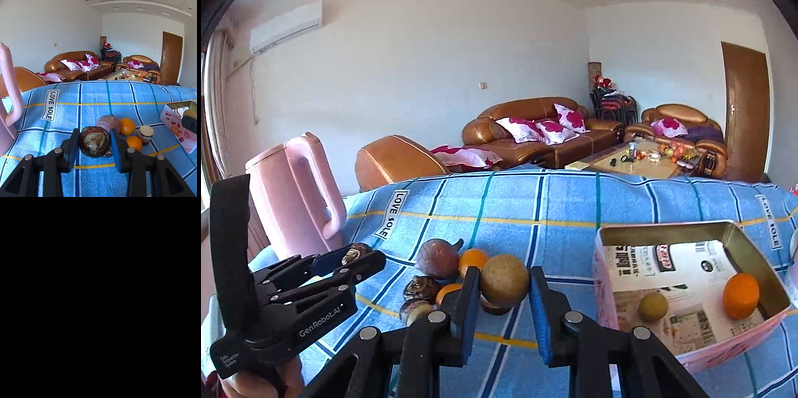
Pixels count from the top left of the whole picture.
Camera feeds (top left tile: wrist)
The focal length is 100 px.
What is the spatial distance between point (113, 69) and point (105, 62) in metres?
0.35

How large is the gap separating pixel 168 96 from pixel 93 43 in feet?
12.68

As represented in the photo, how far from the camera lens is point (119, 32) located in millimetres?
3553

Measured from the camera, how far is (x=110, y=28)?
3621 mm

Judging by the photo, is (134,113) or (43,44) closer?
(134,113)

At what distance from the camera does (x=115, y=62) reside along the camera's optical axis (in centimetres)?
361.3

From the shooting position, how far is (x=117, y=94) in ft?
0.93

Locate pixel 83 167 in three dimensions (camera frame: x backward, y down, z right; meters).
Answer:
(-0.134, 0.109, -0.023)

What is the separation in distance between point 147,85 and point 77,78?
1.66 meters

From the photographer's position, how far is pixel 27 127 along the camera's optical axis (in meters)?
0.19

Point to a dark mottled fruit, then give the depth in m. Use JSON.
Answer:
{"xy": [94, 142], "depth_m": 0.094}

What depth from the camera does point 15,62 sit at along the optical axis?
1389mm

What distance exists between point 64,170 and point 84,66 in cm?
240.9

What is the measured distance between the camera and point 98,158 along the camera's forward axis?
0.500 feet

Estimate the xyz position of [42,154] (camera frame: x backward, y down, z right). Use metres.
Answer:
(-0.144, 0.101, -0.101)

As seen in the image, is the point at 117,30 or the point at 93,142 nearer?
the point at 93,142

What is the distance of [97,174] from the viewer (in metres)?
0.12

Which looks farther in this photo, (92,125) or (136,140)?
(92,125)
